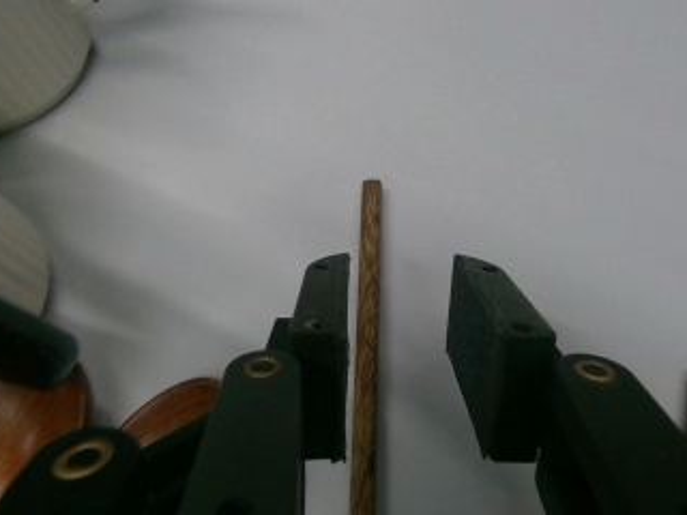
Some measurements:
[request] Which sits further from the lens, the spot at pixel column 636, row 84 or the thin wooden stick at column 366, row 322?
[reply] Between the thin wooden stick at column 366, row 322 and the spot at pixel column 636, row 84, the object deeper in the scene is the spot at pixel column 636, row 84.
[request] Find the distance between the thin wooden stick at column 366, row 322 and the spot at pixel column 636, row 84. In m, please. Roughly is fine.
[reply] The distance of the thin wooden stick at column 366, row 322 from the spot at pixel column 636, row 84 is about 0.14 metres.
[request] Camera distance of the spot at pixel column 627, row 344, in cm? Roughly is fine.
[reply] The spot at pixel column 627, row 344 appears at a camera distance of 13 centimetres.
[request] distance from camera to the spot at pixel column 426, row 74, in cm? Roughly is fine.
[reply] The spot at pixel column 426, row 74 appears at a camera distance of 18 centimetres.
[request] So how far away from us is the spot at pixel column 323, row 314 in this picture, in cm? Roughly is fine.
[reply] Relative to the camera, the spot at pixel column 323, row 314 sits at a depth of 8 centimetres.
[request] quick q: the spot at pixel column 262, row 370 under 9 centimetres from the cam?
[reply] Yes
